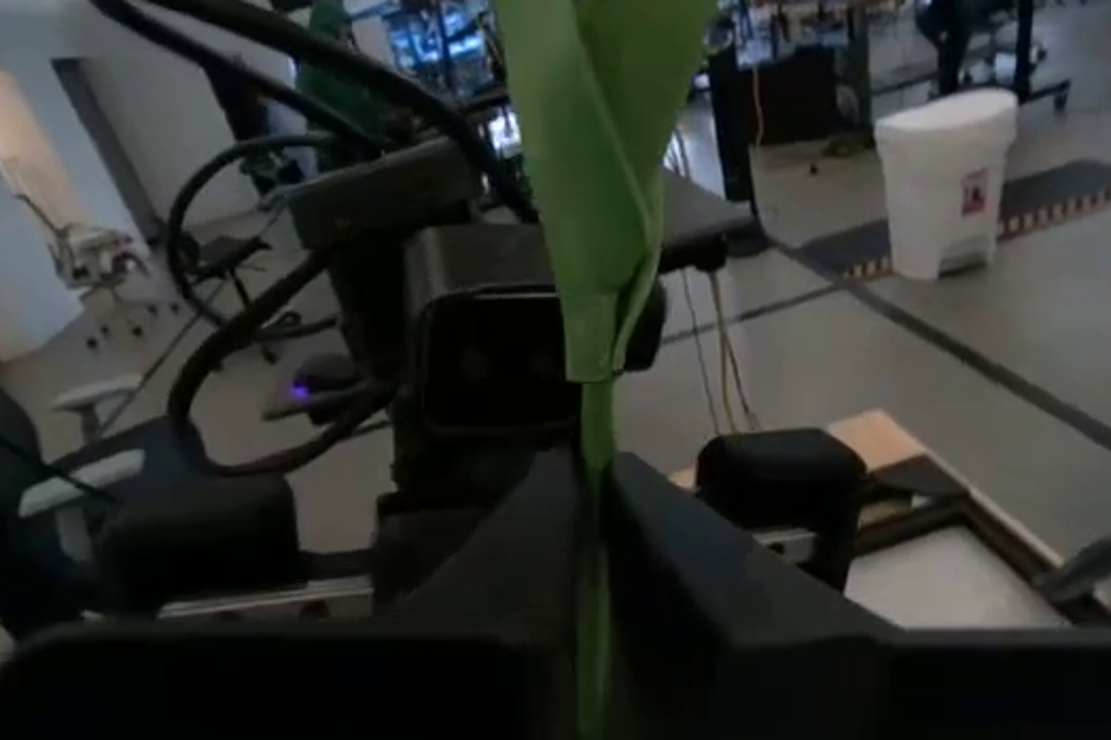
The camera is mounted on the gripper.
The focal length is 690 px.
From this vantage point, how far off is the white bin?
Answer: I'd say 8.4 feet.
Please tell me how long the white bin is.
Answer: Roughly 2.2 feet.
